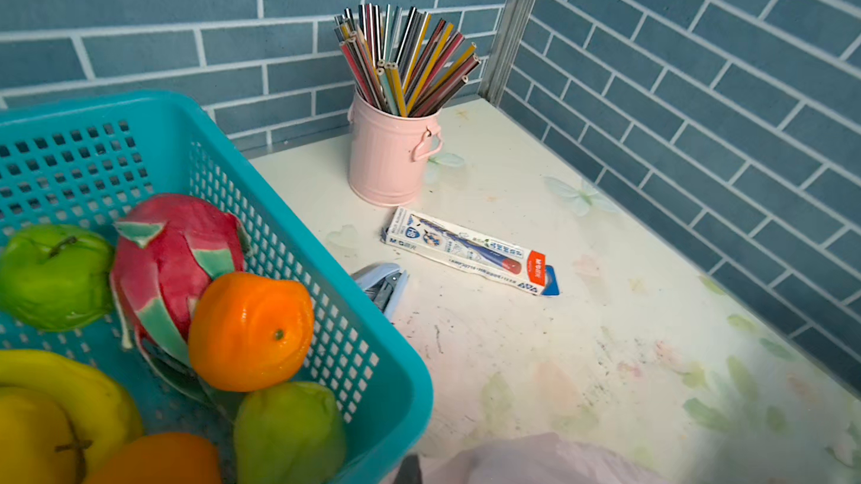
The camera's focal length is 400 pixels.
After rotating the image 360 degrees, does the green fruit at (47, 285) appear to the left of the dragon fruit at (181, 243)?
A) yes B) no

A) yes

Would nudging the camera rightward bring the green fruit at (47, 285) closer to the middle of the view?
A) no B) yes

A) no

